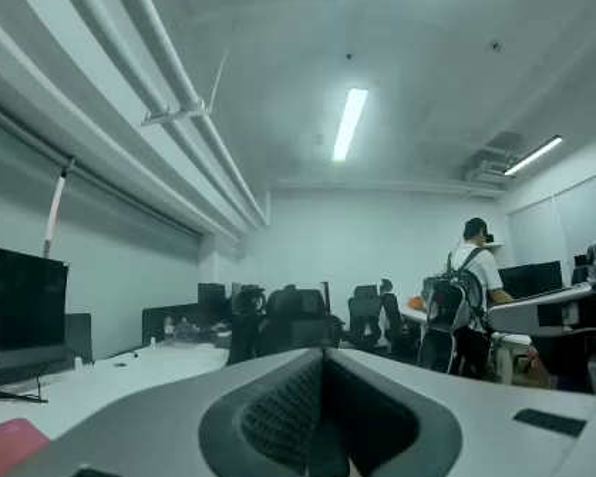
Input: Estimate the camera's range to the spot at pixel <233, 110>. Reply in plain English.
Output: Around 2.33 m.
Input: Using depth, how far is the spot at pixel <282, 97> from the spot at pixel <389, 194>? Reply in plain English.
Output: It comes to 2.37 m.
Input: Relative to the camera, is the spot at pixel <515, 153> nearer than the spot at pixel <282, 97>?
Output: No
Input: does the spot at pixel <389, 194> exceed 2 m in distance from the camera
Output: Yes
